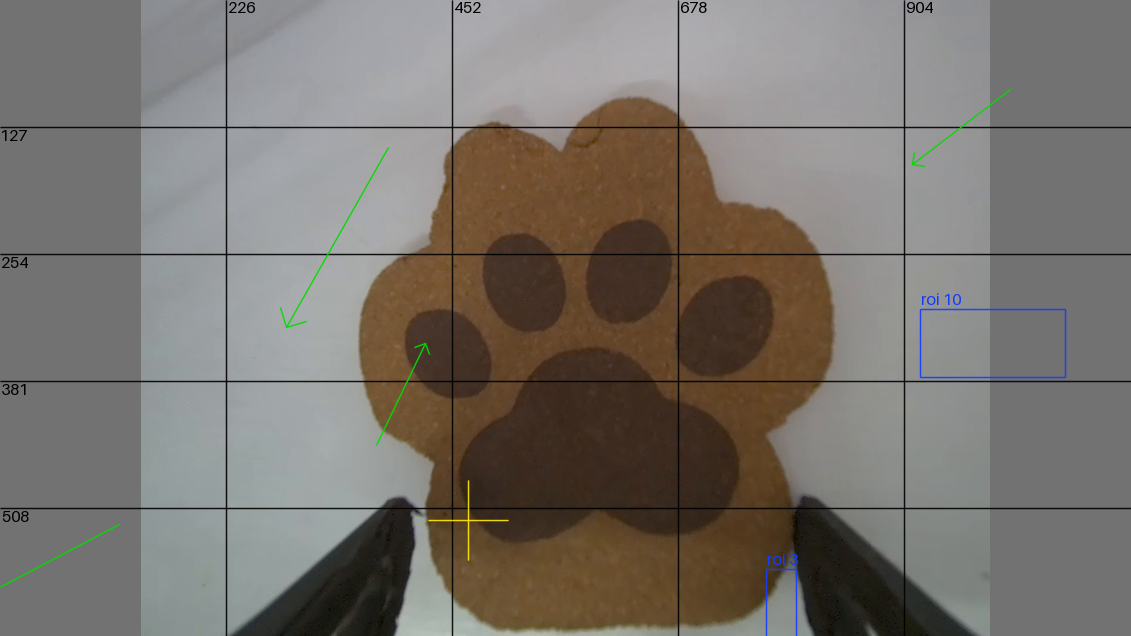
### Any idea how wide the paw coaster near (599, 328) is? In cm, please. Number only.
11.8

